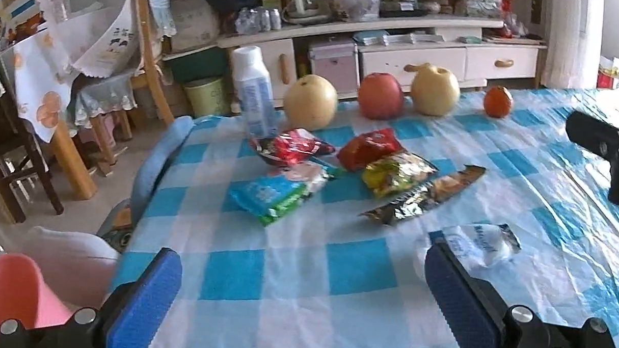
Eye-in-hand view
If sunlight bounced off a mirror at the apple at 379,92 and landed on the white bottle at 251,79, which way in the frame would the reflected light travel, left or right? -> Left
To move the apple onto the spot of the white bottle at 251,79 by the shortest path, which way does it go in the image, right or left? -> Left
